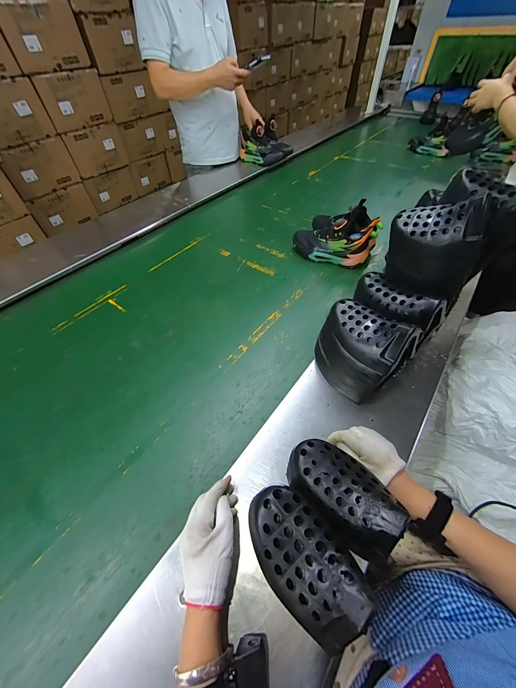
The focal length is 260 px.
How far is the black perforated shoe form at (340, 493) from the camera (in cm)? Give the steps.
Edges: (297, 444), (394, 548)
Actual span across the view ≈ 17.1 cm
Apparent span = sqrt((394 - 297)^2 + (548 - 444)^2) = 142 px
Depth = focal length * actual span / apparent span = 260 * 17.1 / 142 = 31.3 cm
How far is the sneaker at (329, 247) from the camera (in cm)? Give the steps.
Edges: (292, 243), (381, 227)
Actual span across the view ≈ 29.1 cm
Apparent span = sqrt((381 - 292)^2 + (243 - 227)^2) = 90 px
Depth = focal length * actual span / apparent span = 260 * 29.1 / 90 = 84.1 cm
